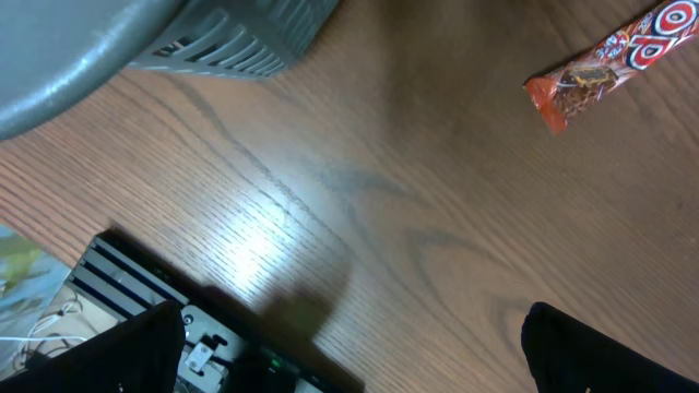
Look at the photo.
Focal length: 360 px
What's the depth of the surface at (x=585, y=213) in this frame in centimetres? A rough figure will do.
33
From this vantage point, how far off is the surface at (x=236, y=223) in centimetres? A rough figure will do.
34
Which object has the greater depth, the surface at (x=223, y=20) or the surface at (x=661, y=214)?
surface at (x=661, y=214)
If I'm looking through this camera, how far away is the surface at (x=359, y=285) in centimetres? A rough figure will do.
35
